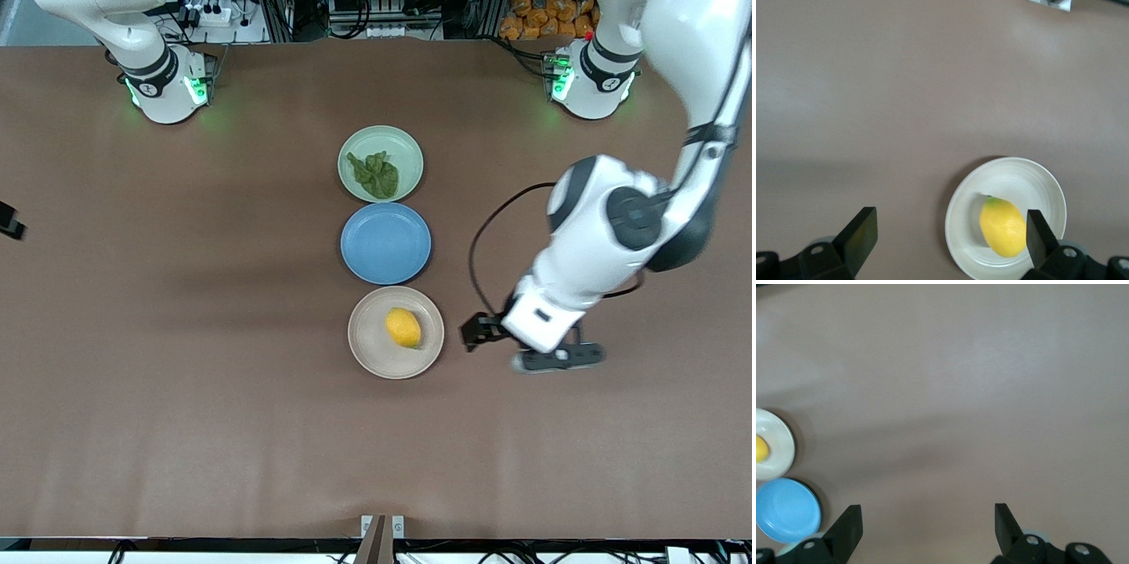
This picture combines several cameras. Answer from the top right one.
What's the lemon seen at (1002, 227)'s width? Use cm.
6.1
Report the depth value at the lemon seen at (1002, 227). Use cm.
34.1
